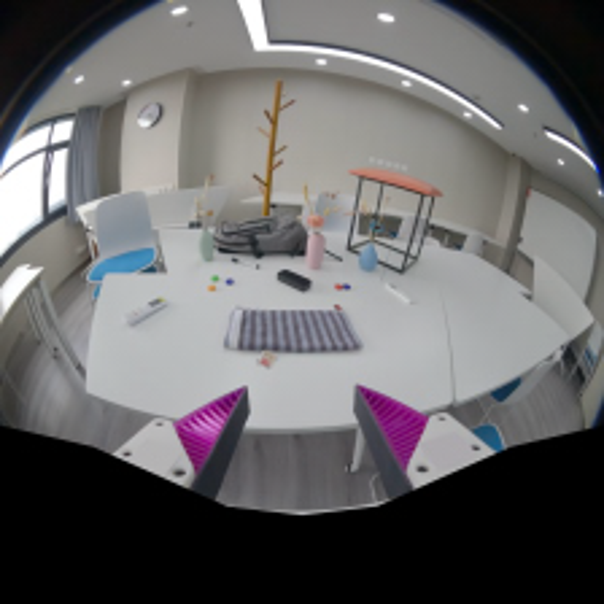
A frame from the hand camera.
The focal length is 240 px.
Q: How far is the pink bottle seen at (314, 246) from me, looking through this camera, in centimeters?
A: 96.4 cm.
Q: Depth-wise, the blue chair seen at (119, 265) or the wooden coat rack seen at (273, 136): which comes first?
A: The blue chair.
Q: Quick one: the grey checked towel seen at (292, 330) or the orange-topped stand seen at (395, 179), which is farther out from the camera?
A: The orange-topped stand.
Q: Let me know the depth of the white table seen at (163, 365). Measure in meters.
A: 0.489 m.
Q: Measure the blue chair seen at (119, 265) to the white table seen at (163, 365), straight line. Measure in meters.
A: 0.910 m.
